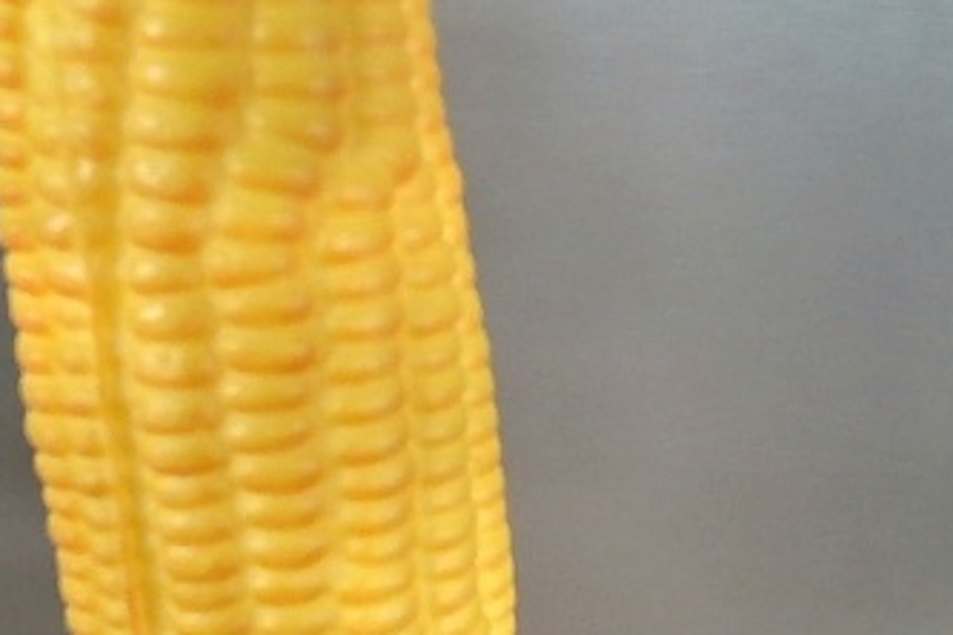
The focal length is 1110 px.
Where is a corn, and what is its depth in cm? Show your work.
Position in the image: (230, 224)
Opposite edges: (19, 346), (471, 274)
Apparent size = √((471 - 19)² + (346 - 274)²) = 458 px
Physical size ≈ 4.2 cm
Depth = focal length × physical size / apparent size = 1110 × 4.2 / 458 = 10.2 cm
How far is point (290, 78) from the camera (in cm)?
9.1
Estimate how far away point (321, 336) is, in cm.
9.7
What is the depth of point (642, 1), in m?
0.266
